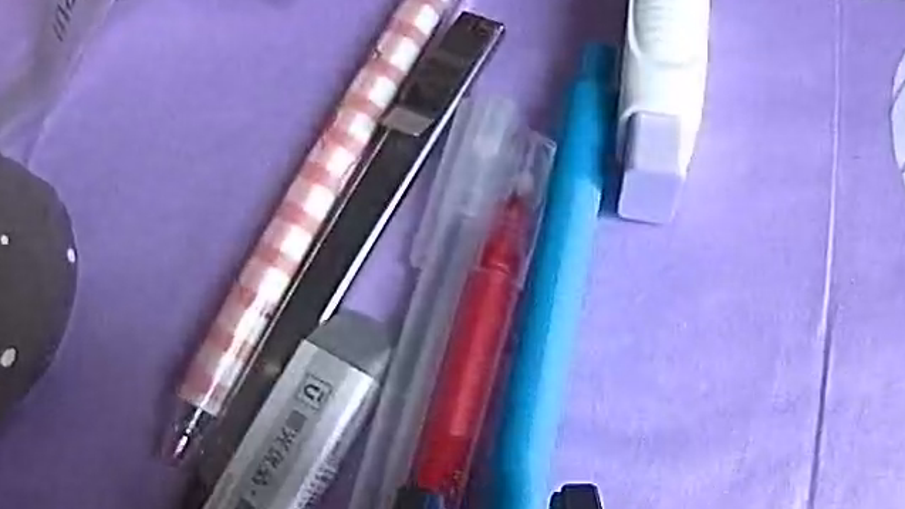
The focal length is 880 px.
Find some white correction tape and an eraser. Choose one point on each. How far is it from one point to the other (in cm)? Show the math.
White correction tape: pixel (664, 34), depth ≈ 15.6 cm
Eraser: pixel (283, 481), depth ≈ 15.1 cm
Gap in the image plane ≈ 10.7 cm
Depth gap = 15.6 - 15.1 = 0.5 cm
Straight-line distance = √(gap in the image plane² + depth gap²) = √(10.7² + 0.5²) = 10.7 cm
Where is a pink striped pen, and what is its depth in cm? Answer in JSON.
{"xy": [340, 168], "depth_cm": 17.7}
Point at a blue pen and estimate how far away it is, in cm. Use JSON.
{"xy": [537, 336], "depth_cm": 15.0}
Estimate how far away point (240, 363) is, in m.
0.165
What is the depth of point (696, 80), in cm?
15.3
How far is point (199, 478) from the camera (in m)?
0.159
